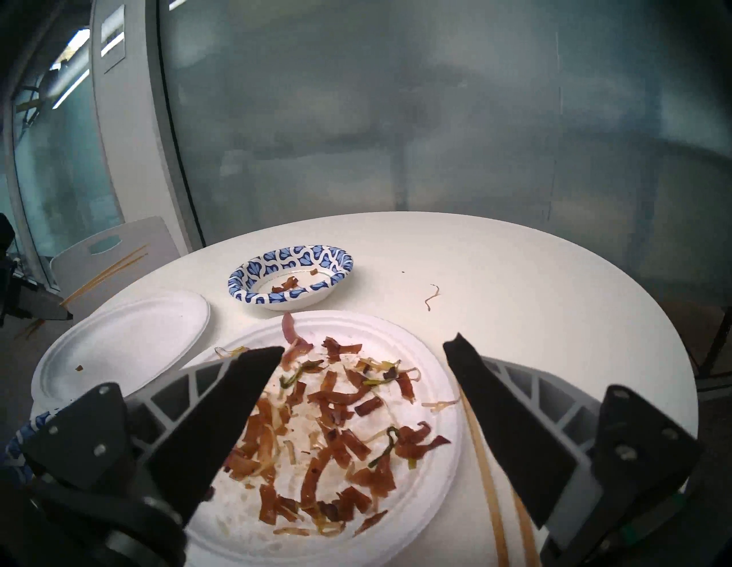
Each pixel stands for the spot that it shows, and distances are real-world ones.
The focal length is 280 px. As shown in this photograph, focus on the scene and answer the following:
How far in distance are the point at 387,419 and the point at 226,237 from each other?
119.9 cm

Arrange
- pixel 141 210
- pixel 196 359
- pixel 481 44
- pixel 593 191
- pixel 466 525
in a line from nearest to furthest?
pixel 466 525 → pixel 196 359 → pixel 481 44 → pixel 593 191 → pixel 141 210

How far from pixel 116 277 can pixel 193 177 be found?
515mm

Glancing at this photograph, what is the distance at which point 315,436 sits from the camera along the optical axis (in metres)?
0.204

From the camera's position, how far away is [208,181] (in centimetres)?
108.6

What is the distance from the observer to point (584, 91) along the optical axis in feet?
1.883

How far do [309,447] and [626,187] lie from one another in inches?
37.86

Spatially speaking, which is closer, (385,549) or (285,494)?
(385,549)

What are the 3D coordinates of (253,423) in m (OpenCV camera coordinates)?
(-0.090, 0.121, 0.216)

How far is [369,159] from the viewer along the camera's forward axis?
860mm

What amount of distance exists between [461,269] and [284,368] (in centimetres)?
30.5

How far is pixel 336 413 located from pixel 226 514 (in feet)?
0.349

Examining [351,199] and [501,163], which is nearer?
[501,163]

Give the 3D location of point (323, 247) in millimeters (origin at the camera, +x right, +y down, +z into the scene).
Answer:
(-66, -51, 472)

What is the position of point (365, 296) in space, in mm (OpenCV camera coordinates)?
(4, 28, 392)

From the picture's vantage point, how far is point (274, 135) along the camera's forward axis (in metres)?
0.917

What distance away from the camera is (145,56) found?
32.78 inches

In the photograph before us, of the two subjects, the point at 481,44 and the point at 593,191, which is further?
the point at 593,191

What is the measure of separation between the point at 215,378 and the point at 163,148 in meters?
1.314

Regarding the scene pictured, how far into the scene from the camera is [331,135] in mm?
859

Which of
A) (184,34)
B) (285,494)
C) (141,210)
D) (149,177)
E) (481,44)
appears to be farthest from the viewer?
(141,210)

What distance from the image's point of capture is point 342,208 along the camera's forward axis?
3.192ft

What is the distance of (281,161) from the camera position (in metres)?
0.953
